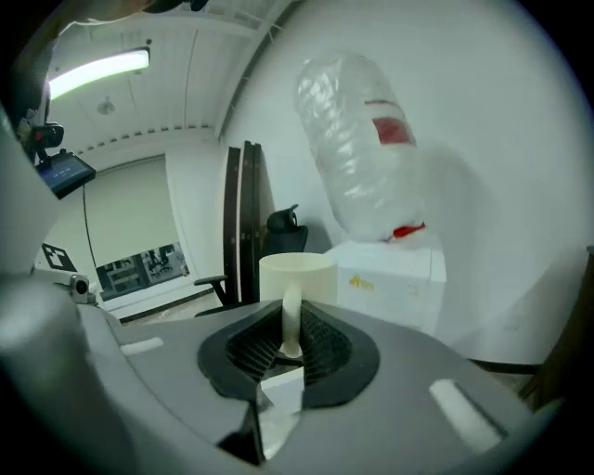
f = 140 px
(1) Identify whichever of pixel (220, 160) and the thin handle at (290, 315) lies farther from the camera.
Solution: Pixel (220, 160).
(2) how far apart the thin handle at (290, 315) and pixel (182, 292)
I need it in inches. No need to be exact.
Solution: 100 inches.
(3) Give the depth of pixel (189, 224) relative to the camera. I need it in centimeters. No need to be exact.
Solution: 177 centimeters.
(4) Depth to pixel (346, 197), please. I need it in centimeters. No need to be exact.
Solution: 30 centimeters.
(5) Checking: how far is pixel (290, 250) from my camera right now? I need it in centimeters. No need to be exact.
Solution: 74 centimeters.
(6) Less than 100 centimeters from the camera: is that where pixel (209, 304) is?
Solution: No.
